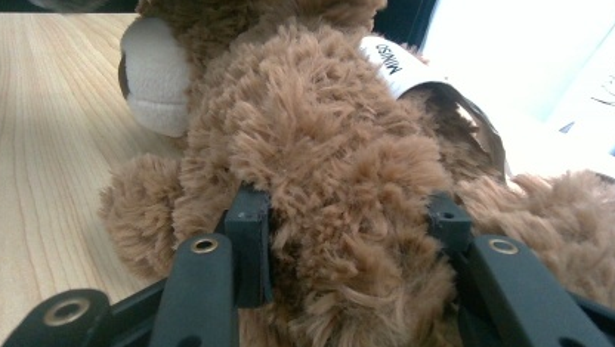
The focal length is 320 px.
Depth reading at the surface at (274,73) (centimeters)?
9.6 centimeters
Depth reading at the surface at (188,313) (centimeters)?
4.9 centimeters
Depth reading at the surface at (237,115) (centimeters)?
9.3 centimeters
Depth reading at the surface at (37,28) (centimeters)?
37.0 centimeters
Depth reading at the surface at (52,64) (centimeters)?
30.5 centimeters
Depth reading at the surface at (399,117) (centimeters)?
9.3 centimeters
